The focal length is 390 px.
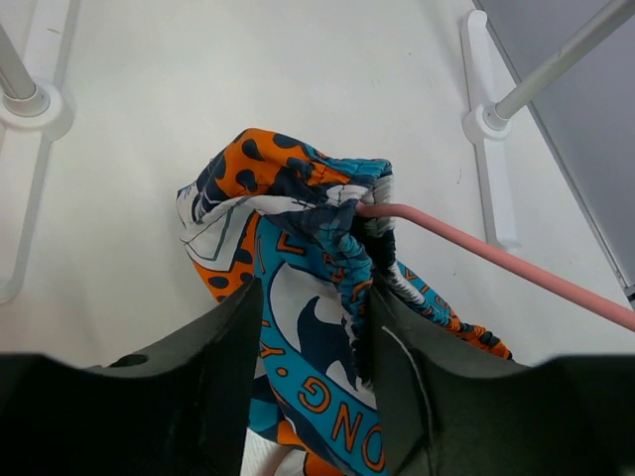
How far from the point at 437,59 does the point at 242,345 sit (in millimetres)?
558

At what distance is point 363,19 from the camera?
532 mm

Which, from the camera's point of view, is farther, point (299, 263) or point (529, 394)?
point (299, 263)

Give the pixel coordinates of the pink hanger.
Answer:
[496, 258]

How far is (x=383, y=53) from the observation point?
0.523m

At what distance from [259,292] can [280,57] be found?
0.417 m

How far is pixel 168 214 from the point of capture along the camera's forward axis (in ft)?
1.258

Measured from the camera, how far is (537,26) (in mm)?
607

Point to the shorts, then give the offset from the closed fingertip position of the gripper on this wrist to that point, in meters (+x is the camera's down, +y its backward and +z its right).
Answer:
(308, 248), offset (-0.017, -0.003, -0.002)

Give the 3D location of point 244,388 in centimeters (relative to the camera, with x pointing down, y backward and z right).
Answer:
(4.3, -11.4, -2.2)

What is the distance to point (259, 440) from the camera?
1.132 ft

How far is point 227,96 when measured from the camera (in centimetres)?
43.9

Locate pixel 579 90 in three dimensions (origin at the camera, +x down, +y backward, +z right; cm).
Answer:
(-22.8, -57.8, 39.4)

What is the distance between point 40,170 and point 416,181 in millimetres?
397

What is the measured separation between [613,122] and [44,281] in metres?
0.727

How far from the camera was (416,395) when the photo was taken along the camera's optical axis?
0.248 ft

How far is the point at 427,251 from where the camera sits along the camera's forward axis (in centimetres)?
45.2

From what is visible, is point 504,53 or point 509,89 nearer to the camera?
point 509,89

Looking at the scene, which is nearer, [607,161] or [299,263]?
[299,263]
